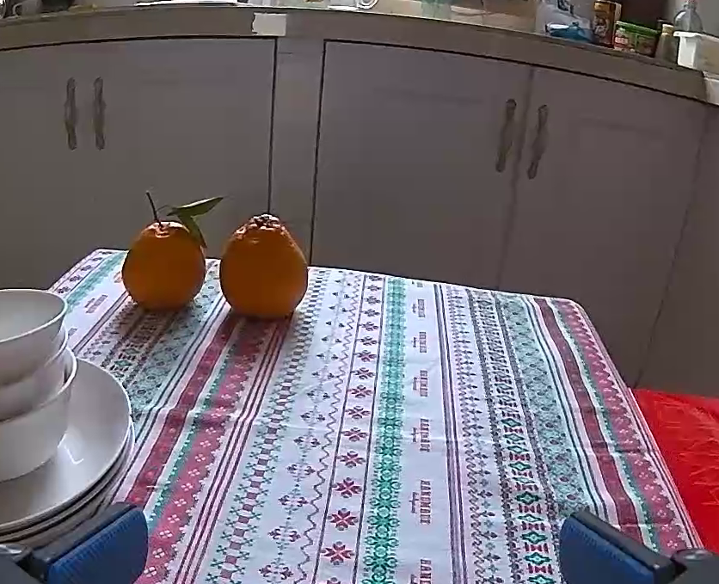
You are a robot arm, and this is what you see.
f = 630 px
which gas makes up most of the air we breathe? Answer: nitrogen
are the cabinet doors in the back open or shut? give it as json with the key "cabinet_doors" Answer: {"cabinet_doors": "shut"}
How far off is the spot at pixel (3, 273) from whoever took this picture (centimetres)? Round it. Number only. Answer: 126
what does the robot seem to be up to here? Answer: it looks like the gripper is about to handle something on the table, though it isn't holding anything yet.
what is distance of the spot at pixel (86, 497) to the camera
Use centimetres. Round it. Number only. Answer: 29
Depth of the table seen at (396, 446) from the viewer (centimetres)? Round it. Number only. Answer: 43
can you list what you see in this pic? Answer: there are two orange fruits, a stack of white bowls on some plates, a patterned tablecloth, cabinets, a counter with some items on it, something red at the side and two blue and black gripper fingers.
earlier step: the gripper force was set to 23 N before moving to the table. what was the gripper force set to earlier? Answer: the gripper force was set to 23 N.
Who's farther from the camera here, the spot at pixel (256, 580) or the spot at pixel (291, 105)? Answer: spot at pixel (291, 105)
